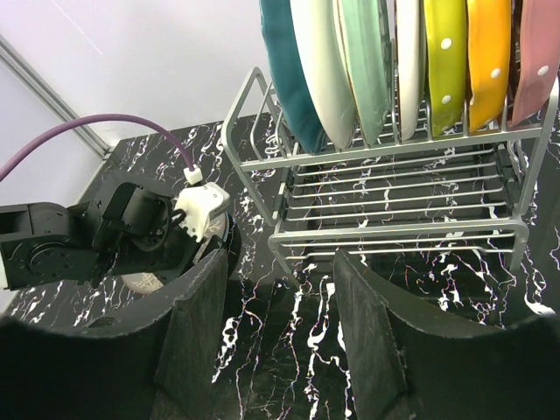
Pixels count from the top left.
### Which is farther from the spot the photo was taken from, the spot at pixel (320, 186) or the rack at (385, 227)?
The spot at pixel (320, 186).

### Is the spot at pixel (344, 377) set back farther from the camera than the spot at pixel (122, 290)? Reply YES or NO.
NO.

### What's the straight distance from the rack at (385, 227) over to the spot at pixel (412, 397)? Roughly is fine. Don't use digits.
Three hundred seventy-six millimetres.

